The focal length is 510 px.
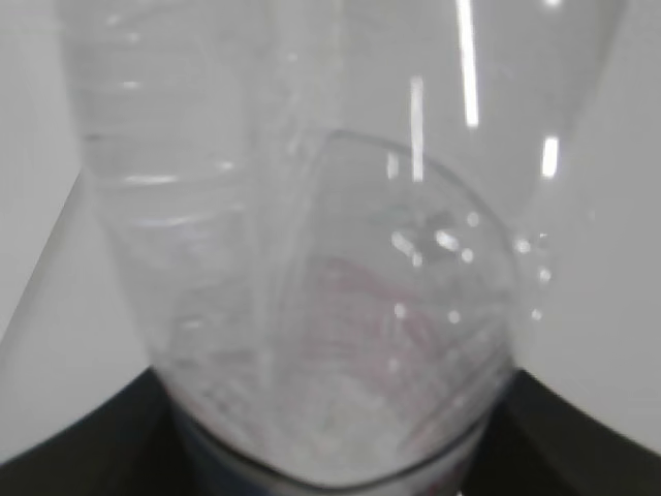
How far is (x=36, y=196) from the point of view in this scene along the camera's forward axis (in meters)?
0.433

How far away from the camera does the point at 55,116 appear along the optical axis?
0.412 meters

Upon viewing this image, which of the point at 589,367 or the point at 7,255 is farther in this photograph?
the point at 7,255

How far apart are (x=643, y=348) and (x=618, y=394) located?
2.6 cm

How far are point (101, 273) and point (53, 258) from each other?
0.043 m

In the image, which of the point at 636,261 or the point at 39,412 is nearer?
the point at 636,261

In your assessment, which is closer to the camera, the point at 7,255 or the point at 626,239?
the point at 626,239

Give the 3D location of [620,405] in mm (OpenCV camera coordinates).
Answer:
(136, 84, 243)

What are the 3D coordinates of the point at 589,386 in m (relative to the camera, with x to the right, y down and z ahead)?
(0.126, 0.077, 0.251)

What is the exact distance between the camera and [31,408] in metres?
0.410

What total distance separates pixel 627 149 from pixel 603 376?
0.123 metres

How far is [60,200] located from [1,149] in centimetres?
6.7

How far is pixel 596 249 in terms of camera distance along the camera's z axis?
0.271 m

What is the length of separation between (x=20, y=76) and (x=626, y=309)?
0.454 meters

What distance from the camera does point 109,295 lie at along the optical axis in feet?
1.424

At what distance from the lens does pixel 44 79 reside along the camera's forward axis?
0.403 m

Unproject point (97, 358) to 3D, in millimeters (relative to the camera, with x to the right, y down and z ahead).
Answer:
(-195, 106, 423)

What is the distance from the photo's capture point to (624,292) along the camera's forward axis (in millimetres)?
260

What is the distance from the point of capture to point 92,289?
0.436 meters

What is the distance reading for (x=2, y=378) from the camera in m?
0.421

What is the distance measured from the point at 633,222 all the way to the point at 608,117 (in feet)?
0.209
